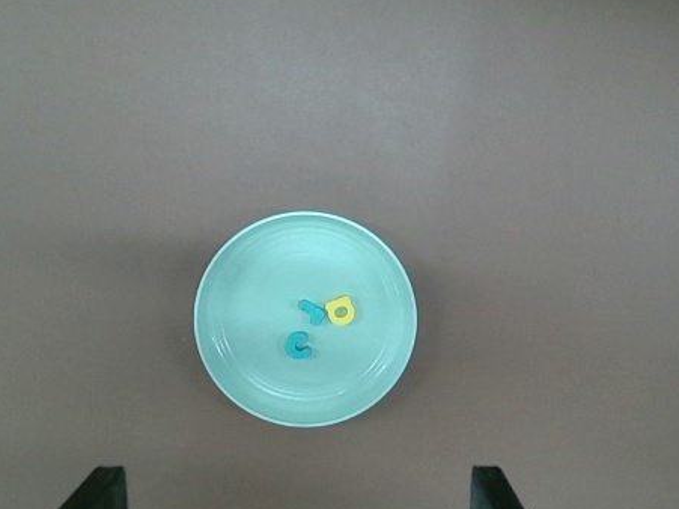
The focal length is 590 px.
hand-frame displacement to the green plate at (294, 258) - 2.9 centimeters to the left, 3.0 centimeters up, 36.7 centimeters forward
